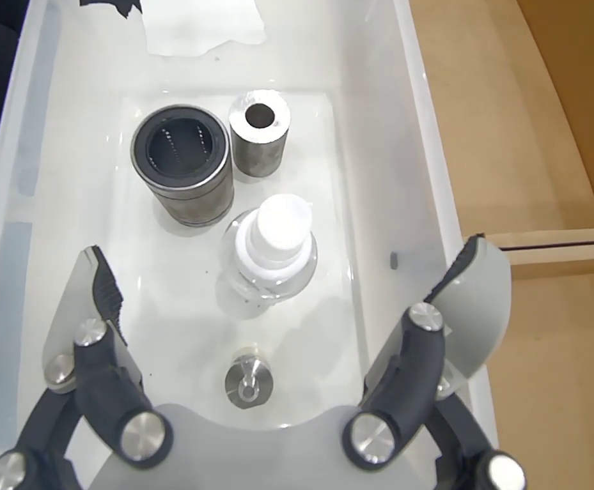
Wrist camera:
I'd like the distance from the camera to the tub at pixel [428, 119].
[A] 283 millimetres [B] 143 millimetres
[B] 143 millimetres
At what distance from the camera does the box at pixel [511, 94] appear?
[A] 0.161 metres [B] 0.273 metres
[B] 0.273 metres
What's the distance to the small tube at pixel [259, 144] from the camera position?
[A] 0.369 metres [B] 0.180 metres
[B] 0.180 metres
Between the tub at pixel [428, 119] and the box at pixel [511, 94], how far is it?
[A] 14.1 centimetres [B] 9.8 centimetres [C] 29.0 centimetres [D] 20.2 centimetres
[D] 20.2 centimetres
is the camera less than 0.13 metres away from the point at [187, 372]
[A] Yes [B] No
[B] No
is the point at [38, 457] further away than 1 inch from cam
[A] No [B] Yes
[B] Yes
